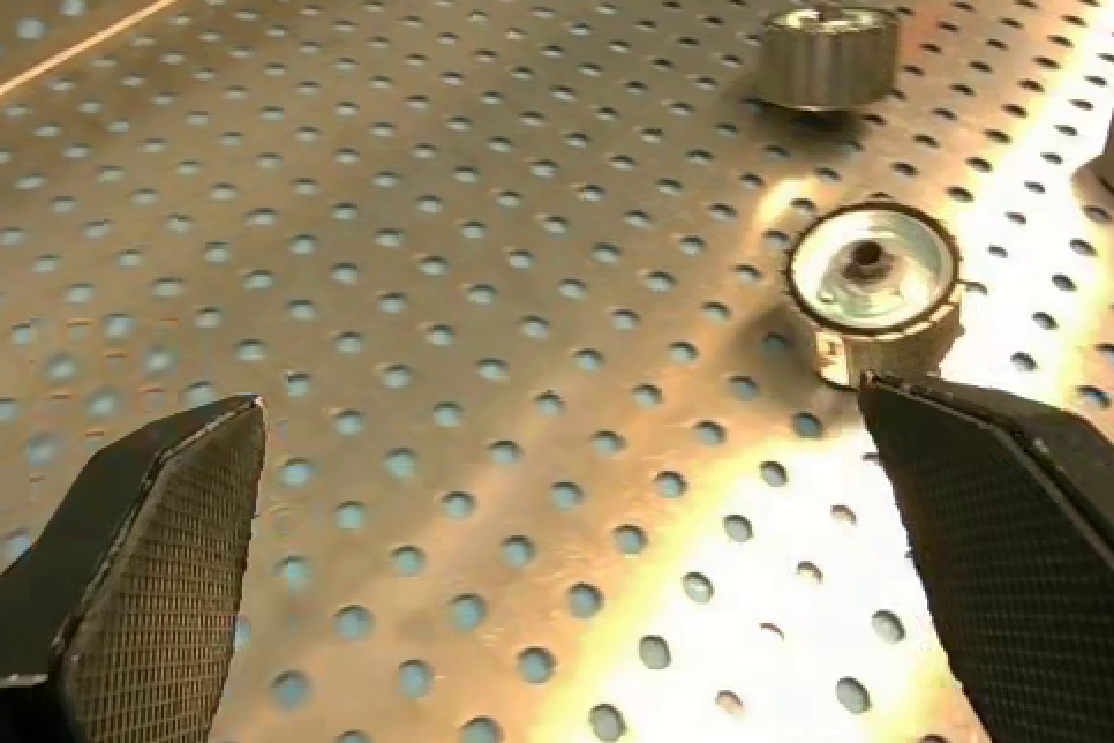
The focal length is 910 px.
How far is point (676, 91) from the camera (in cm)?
26.7
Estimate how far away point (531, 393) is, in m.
0.202
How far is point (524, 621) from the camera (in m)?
0.171
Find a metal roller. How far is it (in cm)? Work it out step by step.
Position in the image: (829, 56)
Endpoints: (762, 57), (896, 57)
Span in pixels = 896 - 762 = 134 px
Physical span ~ 3.7 cm
Depth = focal length * physical span / span in pixels = 910 * 3.7 / 134 = 25.1 cm
